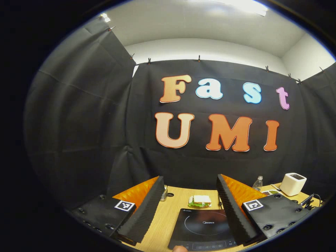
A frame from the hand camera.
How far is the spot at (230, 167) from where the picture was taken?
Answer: roughly 652 mm
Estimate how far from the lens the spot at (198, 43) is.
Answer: roughly 1032 mm
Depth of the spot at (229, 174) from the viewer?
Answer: roughly 647 mm
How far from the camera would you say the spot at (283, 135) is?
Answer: roughly 542 mm
